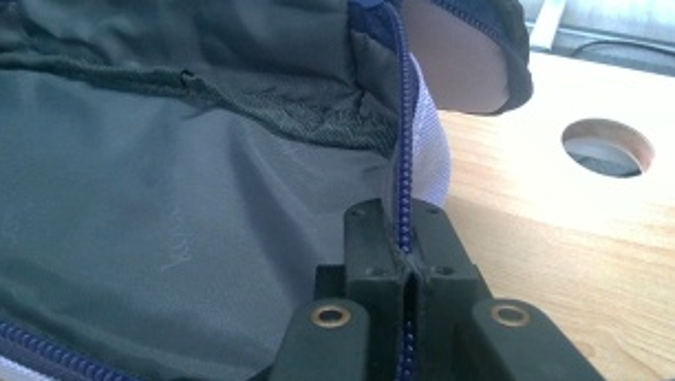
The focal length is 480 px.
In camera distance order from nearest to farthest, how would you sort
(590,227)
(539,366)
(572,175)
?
(539,366), (590,227), (572,175)

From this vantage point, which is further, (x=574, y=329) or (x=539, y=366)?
(x=574, y=329)

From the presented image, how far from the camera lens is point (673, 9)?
5.033 feet

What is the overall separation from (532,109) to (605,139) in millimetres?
46

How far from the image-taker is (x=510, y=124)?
0.283m

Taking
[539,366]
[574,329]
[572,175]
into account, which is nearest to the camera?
[539,366]

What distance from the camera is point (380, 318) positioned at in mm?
78

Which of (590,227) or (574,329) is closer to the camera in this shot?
(574,329)

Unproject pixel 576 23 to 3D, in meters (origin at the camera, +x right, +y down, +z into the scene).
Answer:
(0.758, -0.531, 1.515)

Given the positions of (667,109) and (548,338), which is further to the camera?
(667,109)

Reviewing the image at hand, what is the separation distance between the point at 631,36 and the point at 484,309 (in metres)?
1.700

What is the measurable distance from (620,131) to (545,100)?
0.047m

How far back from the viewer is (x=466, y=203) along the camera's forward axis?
24.3 centimetres

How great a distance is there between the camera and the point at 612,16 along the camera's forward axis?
5.022ft

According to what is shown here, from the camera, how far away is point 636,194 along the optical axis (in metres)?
0.241

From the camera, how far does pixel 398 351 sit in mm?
79

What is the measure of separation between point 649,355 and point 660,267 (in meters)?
0.047

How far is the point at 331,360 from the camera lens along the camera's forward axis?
0.201 ft

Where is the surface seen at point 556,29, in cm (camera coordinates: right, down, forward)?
(68.6, -50.3, 149.7)

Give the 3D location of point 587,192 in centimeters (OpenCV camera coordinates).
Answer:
(12.9, 0.1, 24.3)

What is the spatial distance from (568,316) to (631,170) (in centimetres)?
11.2

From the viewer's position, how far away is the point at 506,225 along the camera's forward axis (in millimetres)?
231

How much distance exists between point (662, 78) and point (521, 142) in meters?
0.121
